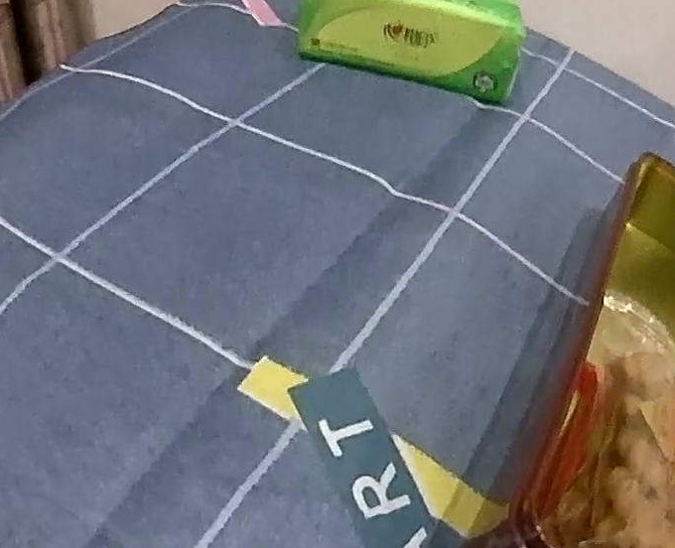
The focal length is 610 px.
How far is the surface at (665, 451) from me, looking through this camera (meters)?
0.149 meters

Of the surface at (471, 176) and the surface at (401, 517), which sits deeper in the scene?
The surface at (471, 176)

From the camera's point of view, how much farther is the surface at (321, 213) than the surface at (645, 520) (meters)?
0.141 meters

